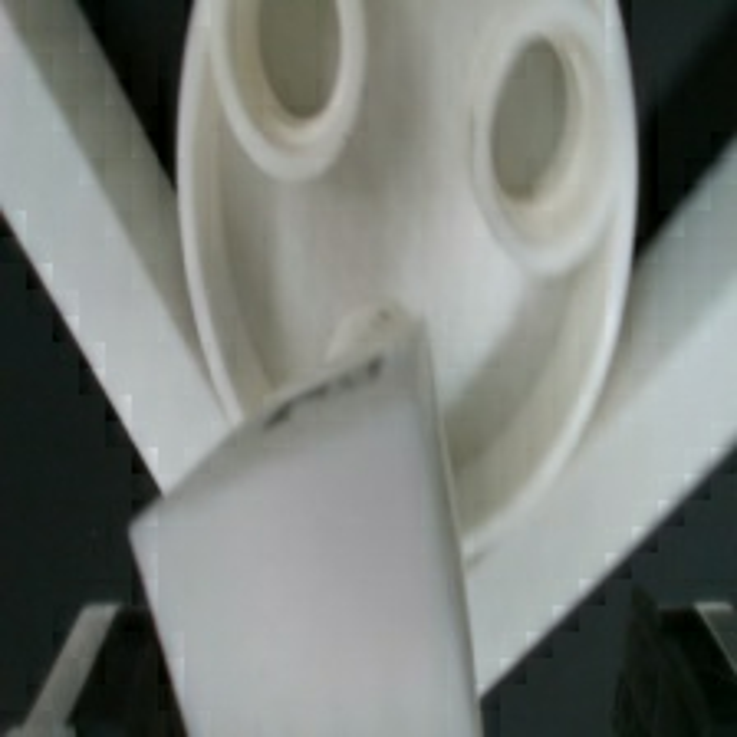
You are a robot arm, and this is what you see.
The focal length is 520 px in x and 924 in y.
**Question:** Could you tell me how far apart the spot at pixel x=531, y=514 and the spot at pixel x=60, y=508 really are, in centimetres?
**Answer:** about 13.9 centimetres

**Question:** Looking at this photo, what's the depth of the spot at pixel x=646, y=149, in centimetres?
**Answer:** about 13.8 centimetres

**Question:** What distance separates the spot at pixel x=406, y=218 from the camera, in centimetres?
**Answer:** about 13.4 centimetres

